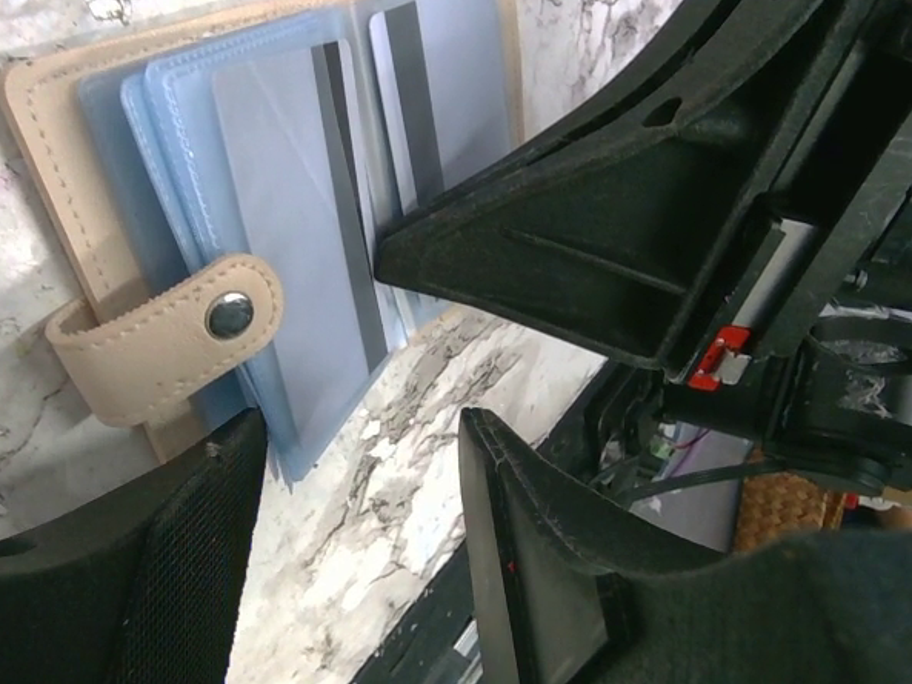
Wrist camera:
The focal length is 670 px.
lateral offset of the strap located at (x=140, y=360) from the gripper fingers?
39mm left

